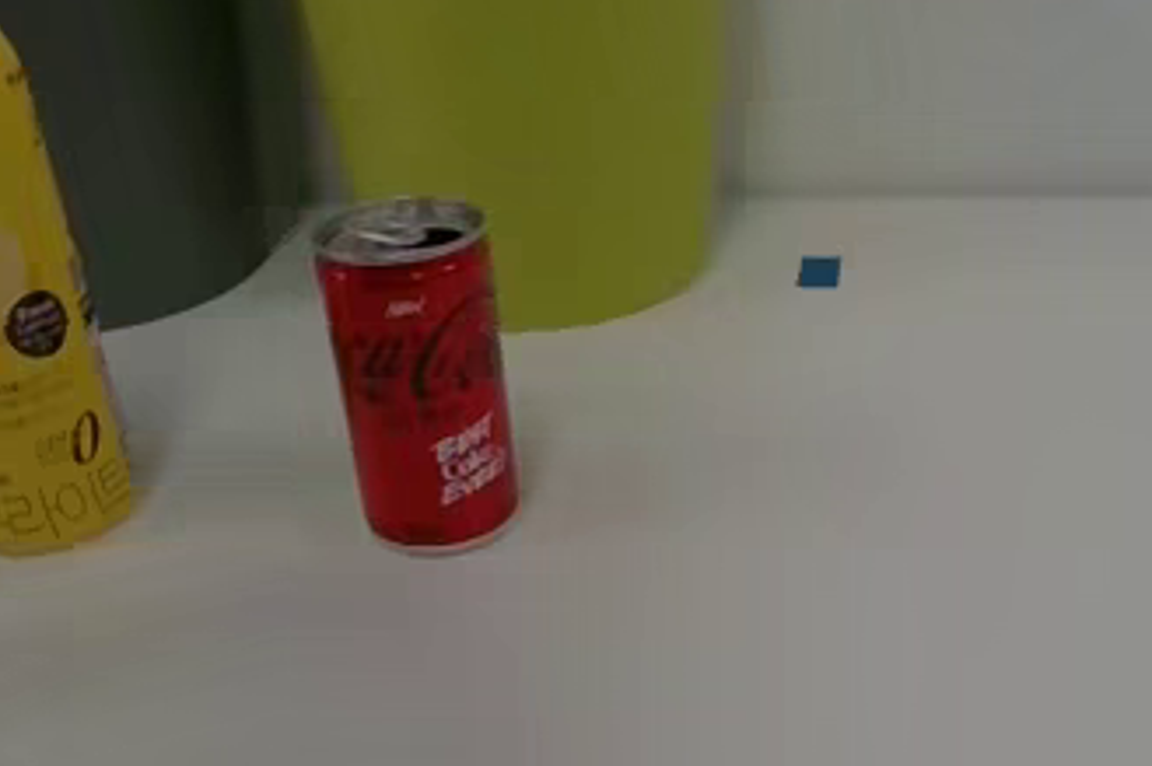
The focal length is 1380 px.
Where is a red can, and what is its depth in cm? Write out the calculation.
Position in the image: (411, 313)
Opposite edges: (395, 200), (440, 550)
Apparent size = √((440 - 395)² + (550 - 200)²) = 353 px
Physical size ≈ 11.2 cm
Distance = focal length × physical size / apparent size = 1380 × 11.2 / 353 = 43.8 cm
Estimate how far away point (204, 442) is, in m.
0.521
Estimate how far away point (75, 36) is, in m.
0.539
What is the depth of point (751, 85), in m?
0.683
